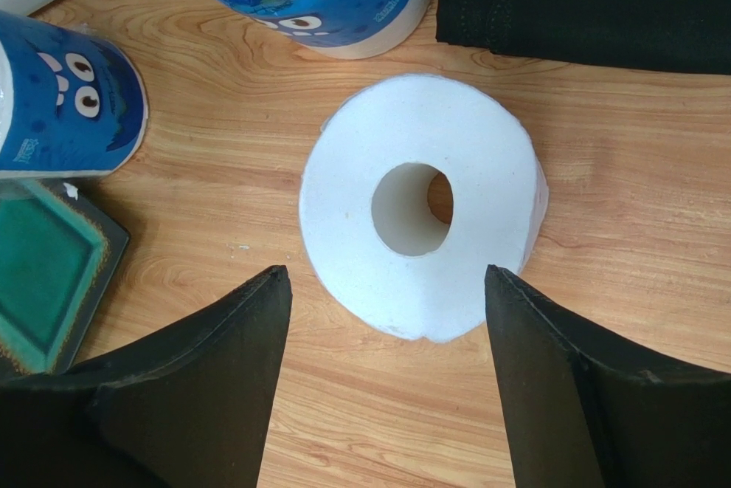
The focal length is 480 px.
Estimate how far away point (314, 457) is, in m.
0.364
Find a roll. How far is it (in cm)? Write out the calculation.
Location: (348, 245)
Endpoints: (342, 305), (495, 101)
Span in pixels = √((495 - 342)² + (305 - 101)²) = 255 px
True span ≈ 10.9 cm
Depth = focal length × true span / span in pixels = 480 × 10.9 / 255 = 20.5 cm
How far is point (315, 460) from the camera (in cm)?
36.4
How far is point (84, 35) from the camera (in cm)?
35.6
